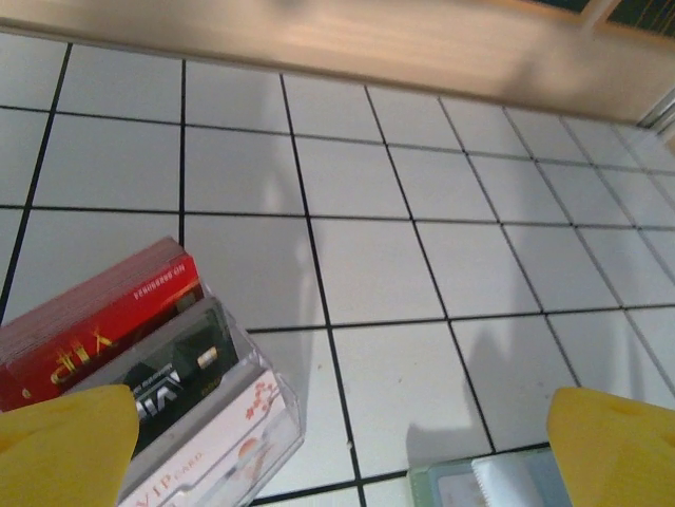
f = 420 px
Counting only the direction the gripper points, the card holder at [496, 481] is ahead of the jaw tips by 103 mm.
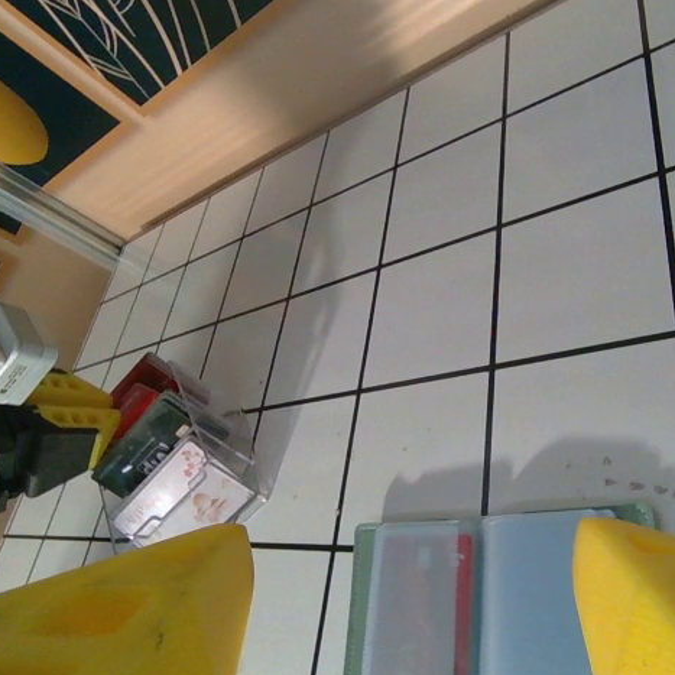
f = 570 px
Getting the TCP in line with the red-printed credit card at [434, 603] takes 15 mm right and 161 mm down.
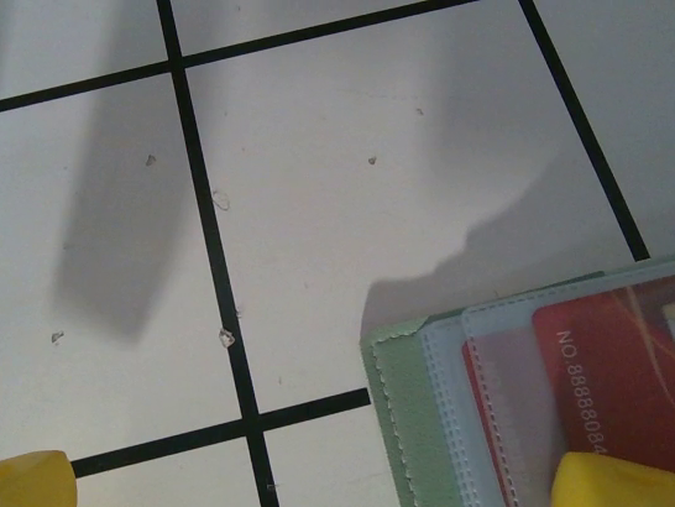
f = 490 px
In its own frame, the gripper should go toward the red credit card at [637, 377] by 65 mm right and 15 mm up.
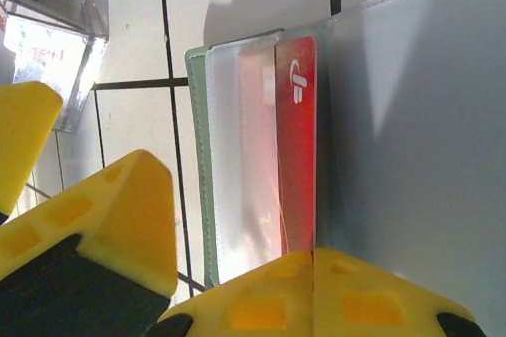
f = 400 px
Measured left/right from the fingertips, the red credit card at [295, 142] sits 4 mm left.
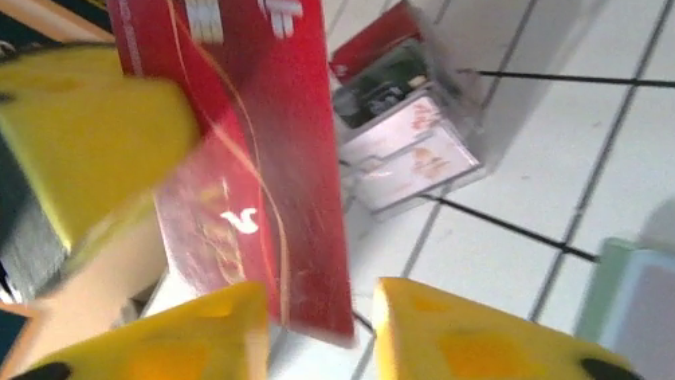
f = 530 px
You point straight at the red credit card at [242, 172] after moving 16 mm left and 10 mm up.
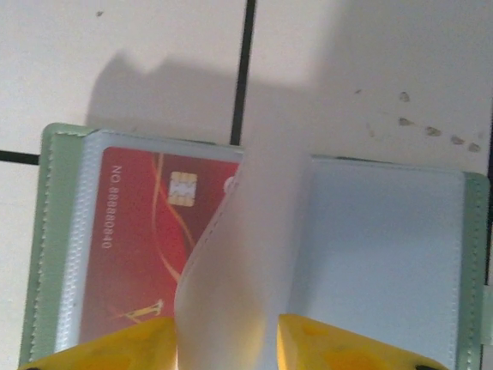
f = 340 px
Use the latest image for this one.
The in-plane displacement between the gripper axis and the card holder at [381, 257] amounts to 58 mm right and 1 mm up.
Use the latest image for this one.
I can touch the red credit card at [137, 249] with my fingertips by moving 29 mm left, 11 mm up and 25 mm forward.
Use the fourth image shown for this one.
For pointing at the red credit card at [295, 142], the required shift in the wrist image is up.
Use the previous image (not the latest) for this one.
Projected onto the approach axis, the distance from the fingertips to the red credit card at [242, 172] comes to 27 mm.
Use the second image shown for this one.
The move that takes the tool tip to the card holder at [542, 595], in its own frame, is 60 mm right, 134 mm down and 102 mm forward.
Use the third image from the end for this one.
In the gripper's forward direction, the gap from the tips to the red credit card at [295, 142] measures 23 mm.
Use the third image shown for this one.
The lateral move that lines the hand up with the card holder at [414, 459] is 22 mm right.
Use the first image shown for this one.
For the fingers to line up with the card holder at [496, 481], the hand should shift 100 mm right.
